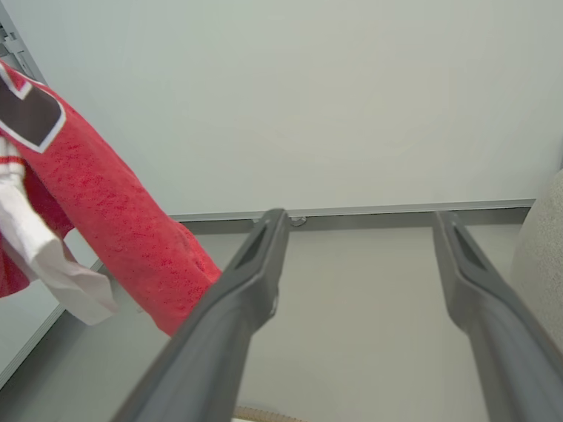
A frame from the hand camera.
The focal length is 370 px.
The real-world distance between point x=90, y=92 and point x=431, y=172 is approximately 26 inches.
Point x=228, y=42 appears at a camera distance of 24 inches.
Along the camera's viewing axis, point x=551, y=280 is 12 inches out.
